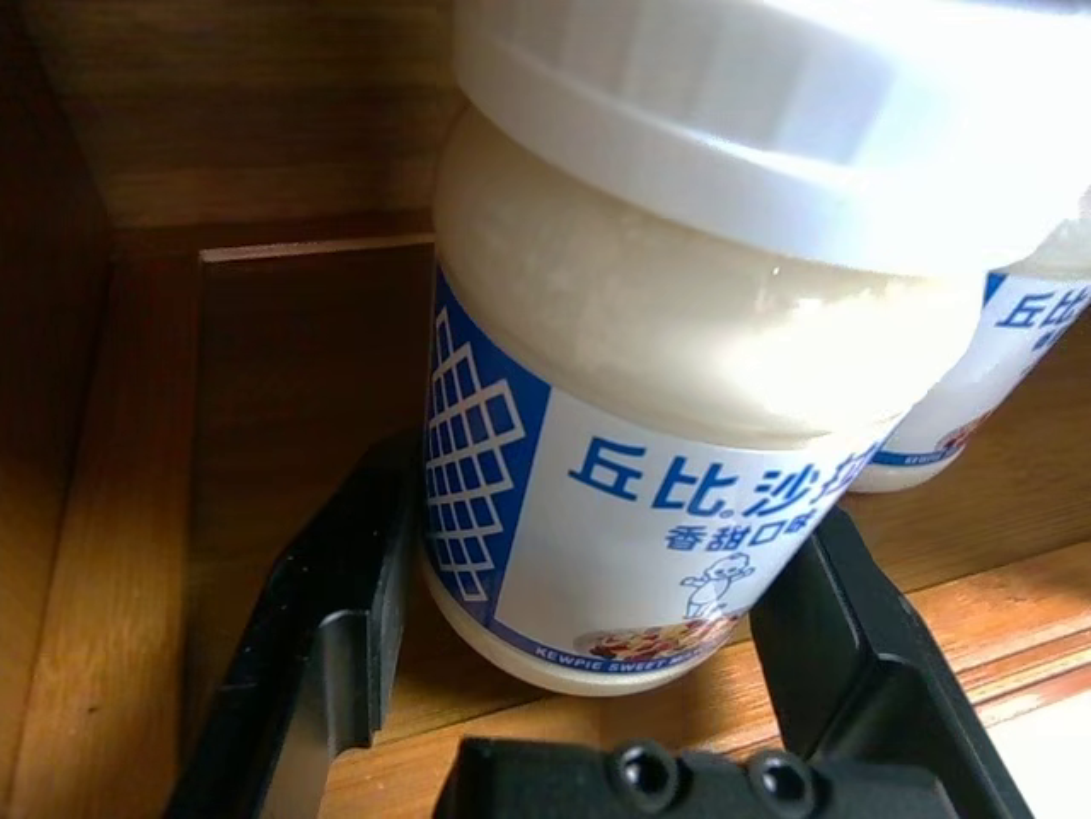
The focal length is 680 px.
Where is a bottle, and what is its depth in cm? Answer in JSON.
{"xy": [687, 282], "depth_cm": 5.5}
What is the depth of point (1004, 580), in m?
0.14
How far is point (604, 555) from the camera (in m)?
0.07
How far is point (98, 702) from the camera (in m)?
0.11
